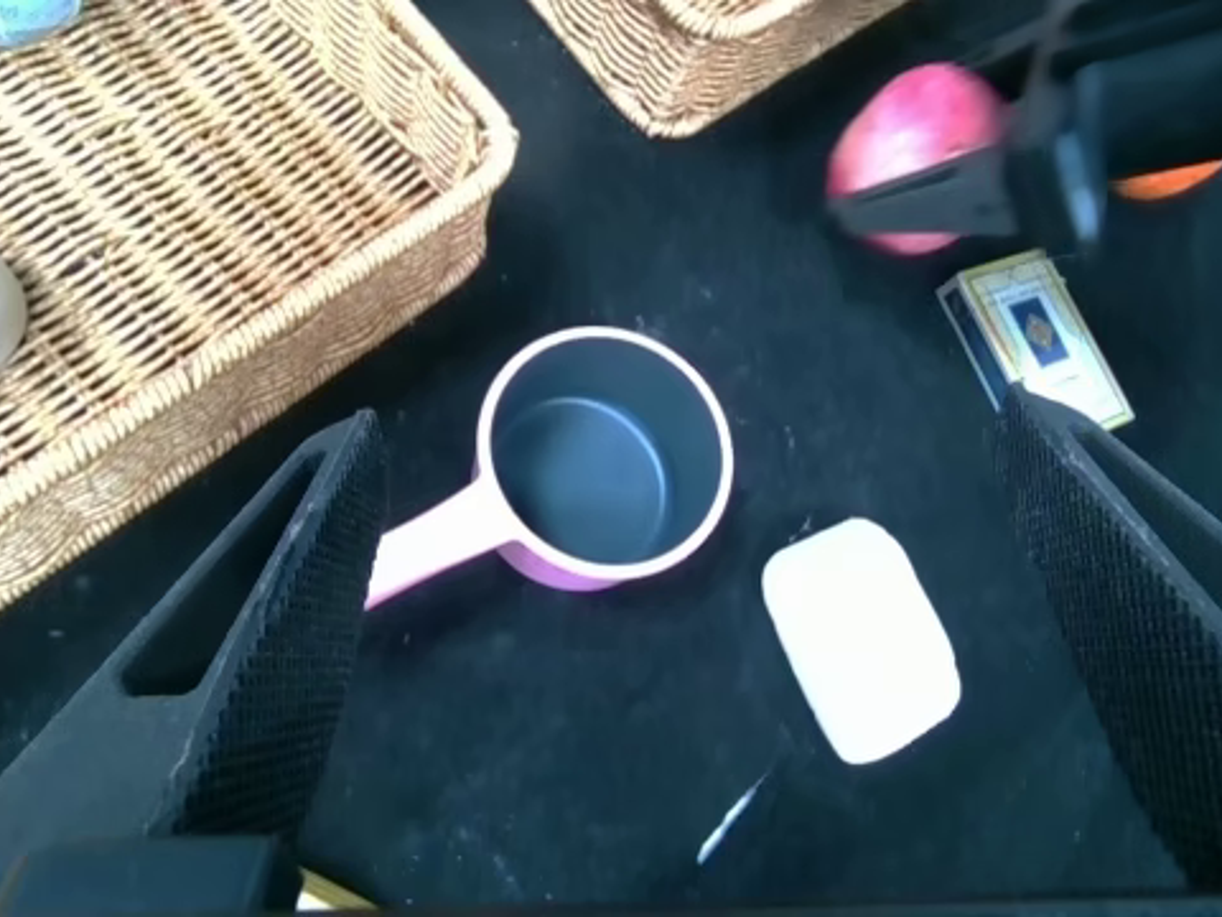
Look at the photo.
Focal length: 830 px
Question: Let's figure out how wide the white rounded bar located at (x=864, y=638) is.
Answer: Approximately 0.060 m.

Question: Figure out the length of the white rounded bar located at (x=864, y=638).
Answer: Somewhere around 0.085 m.

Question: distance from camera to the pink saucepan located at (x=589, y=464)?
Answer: Around 0.320 m.

